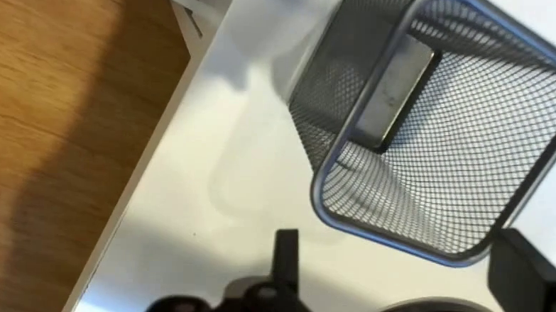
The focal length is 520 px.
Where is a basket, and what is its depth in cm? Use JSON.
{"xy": [440, 100], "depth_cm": 30.0}
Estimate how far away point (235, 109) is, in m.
0.292
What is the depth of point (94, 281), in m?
0.322
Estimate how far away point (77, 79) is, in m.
0.955
